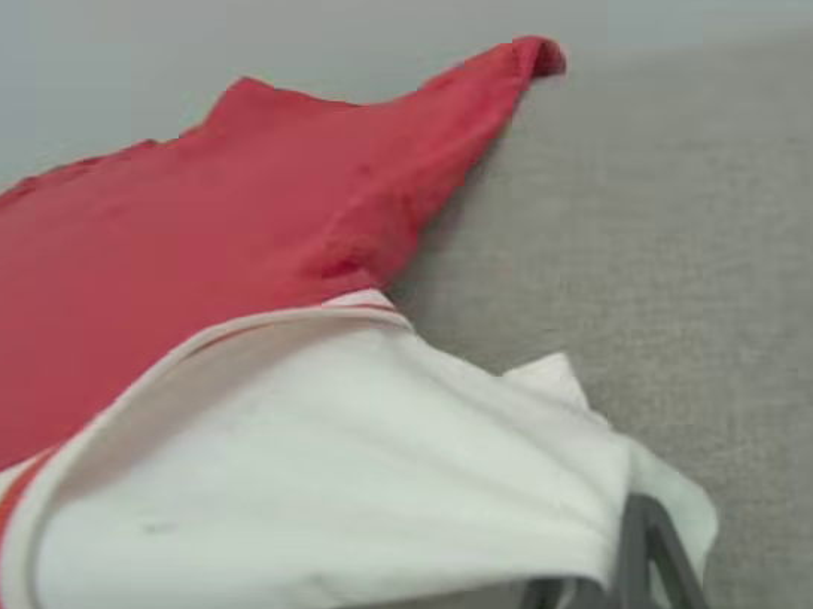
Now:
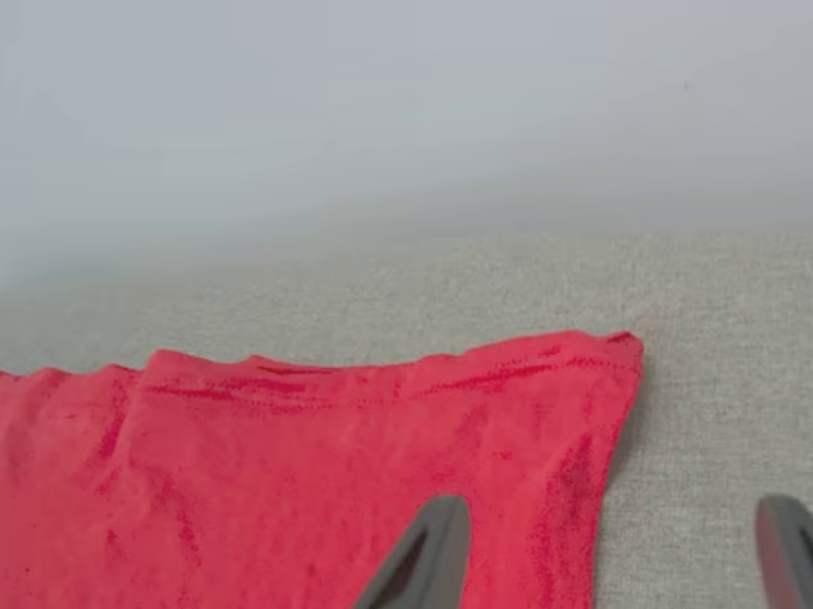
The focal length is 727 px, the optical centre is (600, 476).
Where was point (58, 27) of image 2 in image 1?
out of view
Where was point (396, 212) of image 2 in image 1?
hidden
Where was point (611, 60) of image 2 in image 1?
out of view
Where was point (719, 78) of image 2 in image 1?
out of view
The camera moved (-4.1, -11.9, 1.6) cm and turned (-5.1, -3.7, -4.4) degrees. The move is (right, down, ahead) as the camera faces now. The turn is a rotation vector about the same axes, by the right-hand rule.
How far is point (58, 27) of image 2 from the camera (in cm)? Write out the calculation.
Same point in image 1: out of view, so can't triangulate
Depth ≈ 44.7 cm
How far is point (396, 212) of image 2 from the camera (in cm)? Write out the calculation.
Same point in image 1: hidden, so can't triangulate
Depth ≈ 53.5 cm
